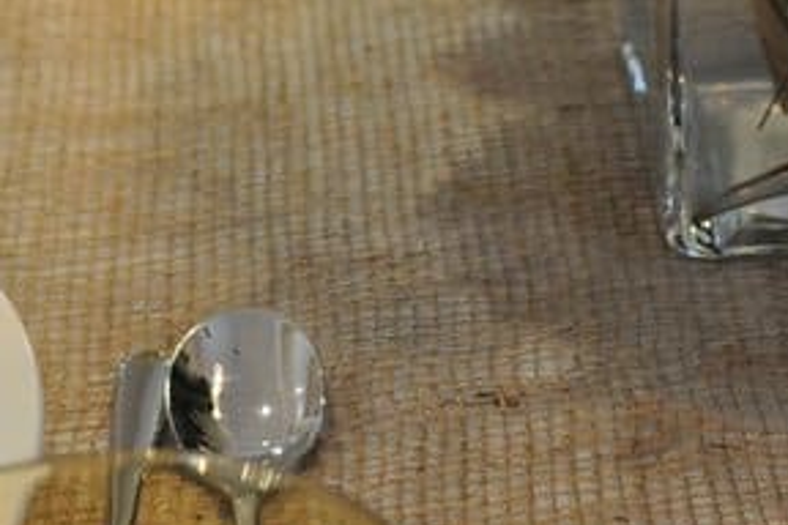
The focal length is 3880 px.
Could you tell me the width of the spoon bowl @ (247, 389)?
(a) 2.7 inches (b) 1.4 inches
(b) 1.4 inches
